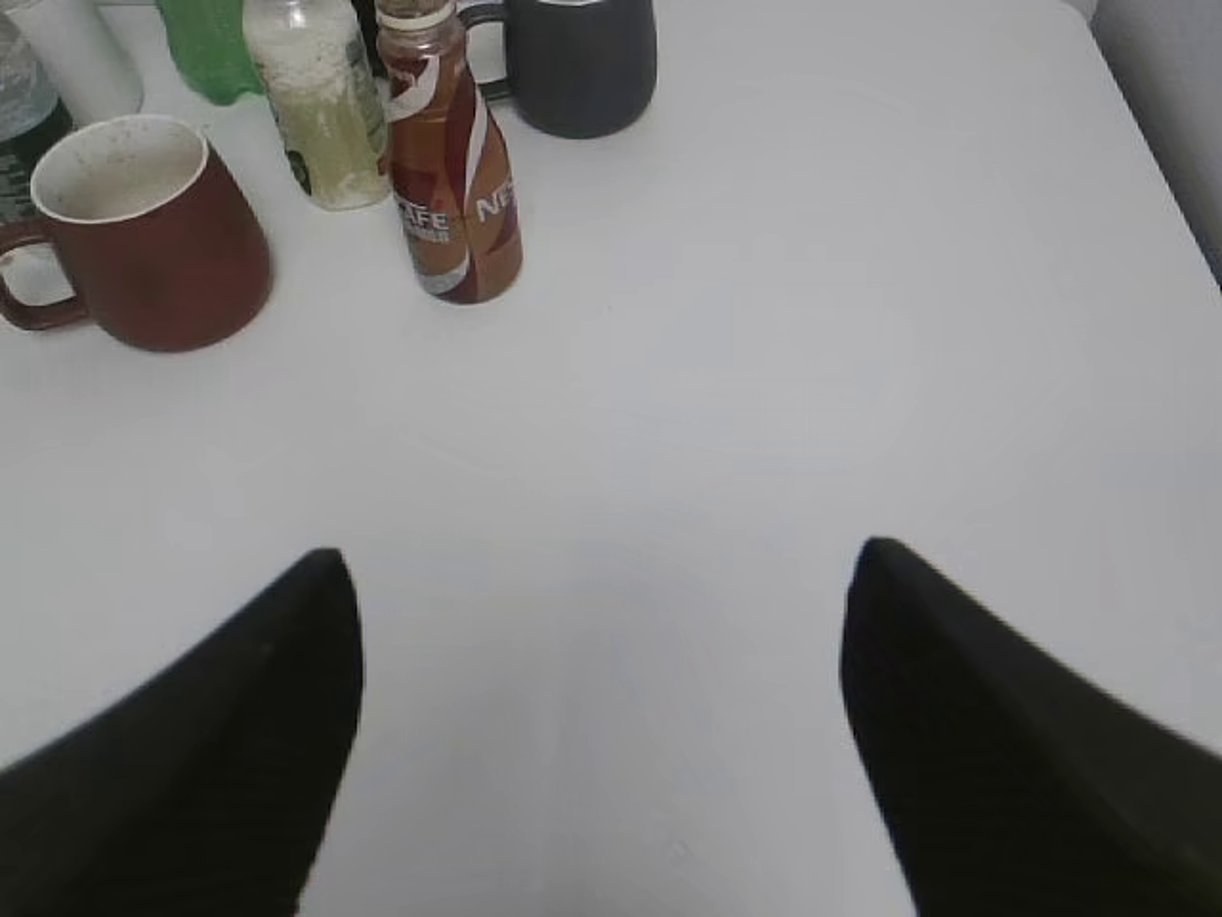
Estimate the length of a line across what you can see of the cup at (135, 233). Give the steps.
True size: about 10.7 cm
Edge pixels: (135, 115), (135, 346)
Size in pixels = 346 - 115 = 231 px
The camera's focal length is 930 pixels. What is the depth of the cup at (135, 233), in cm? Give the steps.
Distance from the camera = focal length * true size / size in pixels = 930 * 10.7 / 231 = 43.1 cm
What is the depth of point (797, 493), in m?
0.395
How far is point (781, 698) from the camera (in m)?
0.344
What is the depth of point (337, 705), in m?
0.109
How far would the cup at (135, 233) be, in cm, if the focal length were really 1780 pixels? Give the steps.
Distance from the camera = focal length * true size / size in pixels = 1780 * 10.7 / 231 = 82.5 cm
